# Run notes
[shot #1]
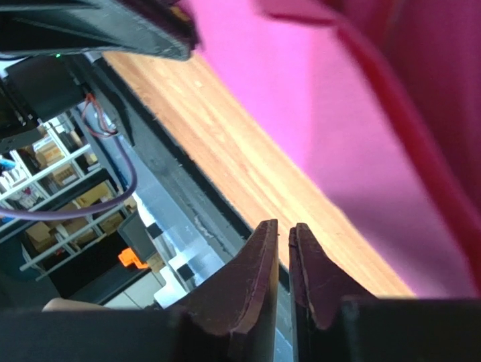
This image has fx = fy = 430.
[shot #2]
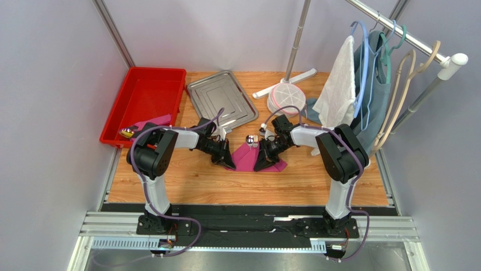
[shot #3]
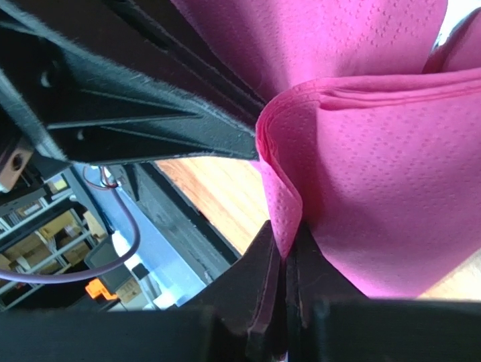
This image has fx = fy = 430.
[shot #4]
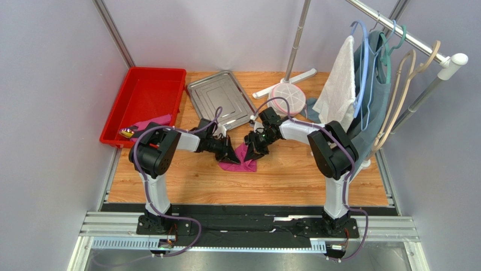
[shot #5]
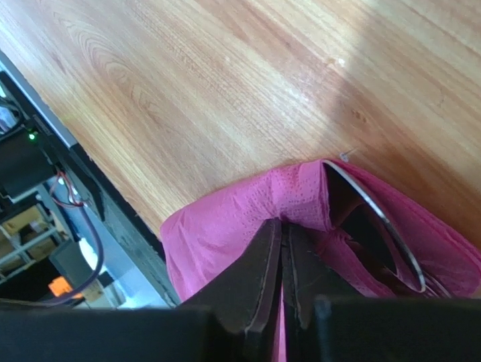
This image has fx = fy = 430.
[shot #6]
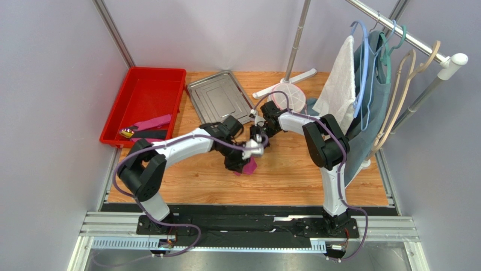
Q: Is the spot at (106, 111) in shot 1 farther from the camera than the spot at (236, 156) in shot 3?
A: yes
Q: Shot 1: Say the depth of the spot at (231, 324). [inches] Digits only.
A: 2.6
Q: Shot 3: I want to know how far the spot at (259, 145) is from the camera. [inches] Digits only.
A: 4.5
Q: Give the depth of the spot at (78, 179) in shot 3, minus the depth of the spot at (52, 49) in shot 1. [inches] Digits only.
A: 26.5
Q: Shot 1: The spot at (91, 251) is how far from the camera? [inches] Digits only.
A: 186.2
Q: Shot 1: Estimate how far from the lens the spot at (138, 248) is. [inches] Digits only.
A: 158.6
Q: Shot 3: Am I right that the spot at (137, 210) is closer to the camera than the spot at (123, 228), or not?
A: yes
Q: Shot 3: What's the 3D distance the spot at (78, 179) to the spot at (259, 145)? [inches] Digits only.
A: 31.4
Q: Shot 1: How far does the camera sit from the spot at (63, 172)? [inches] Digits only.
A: 173.7
